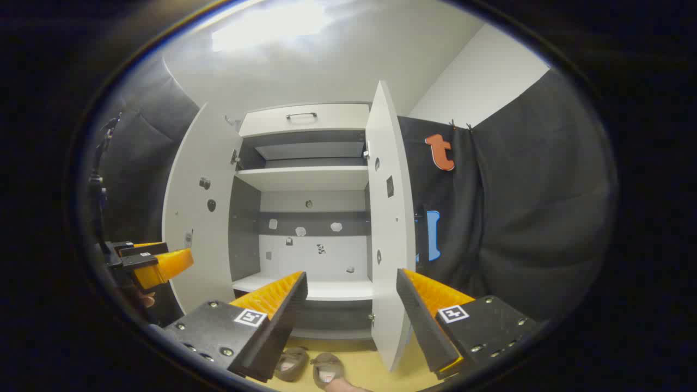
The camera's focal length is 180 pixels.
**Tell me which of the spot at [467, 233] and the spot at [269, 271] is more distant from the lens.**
spot at [467, 233]

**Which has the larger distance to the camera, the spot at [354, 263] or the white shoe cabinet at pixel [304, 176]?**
spot at [354, 263]

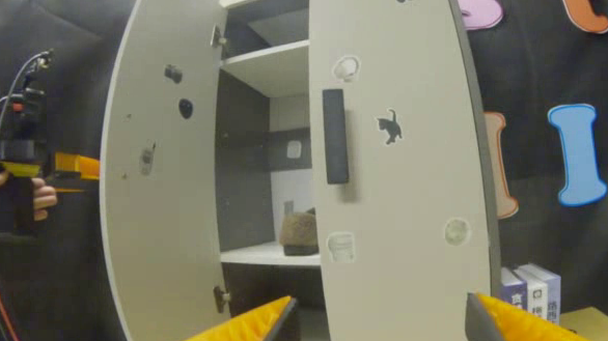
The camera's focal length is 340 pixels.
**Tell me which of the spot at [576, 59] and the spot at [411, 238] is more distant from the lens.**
spot at [576, 59]

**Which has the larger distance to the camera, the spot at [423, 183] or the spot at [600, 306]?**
spot at [600, 306]

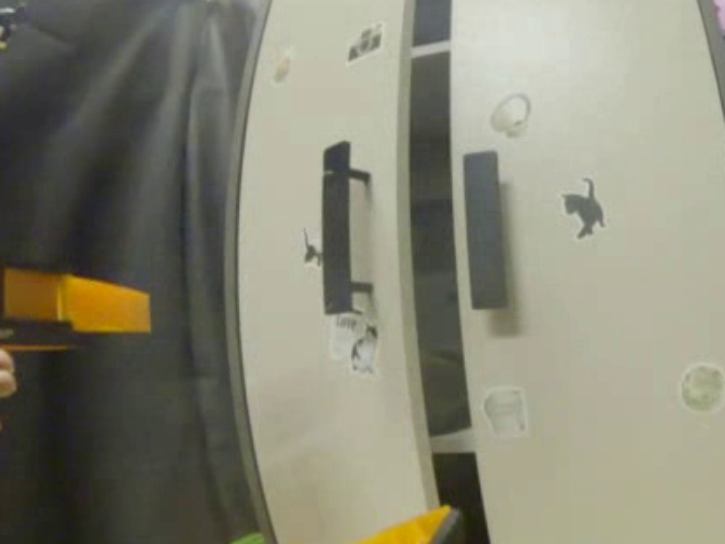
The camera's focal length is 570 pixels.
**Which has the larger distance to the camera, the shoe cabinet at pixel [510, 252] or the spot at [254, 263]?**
spot at [254, 263]

